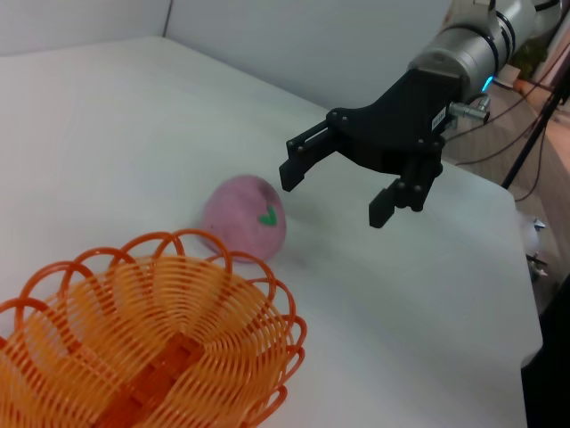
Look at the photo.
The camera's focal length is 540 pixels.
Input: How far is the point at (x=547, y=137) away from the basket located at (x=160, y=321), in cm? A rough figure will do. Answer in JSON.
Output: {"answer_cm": 393}
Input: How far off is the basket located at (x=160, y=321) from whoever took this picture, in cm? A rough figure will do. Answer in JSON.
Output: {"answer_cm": 28}
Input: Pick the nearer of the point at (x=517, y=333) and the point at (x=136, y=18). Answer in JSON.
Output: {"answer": "point at (x=517, y=333)"}
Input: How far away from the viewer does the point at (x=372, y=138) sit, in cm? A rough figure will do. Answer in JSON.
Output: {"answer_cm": 33}
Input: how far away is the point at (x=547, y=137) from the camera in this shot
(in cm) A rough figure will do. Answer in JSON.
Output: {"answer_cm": 369}
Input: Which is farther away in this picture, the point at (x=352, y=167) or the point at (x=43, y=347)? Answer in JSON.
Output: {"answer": "point at (x=352, y=167)"}
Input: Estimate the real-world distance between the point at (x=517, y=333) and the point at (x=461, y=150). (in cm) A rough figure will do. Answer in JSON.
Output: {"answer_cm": 244}
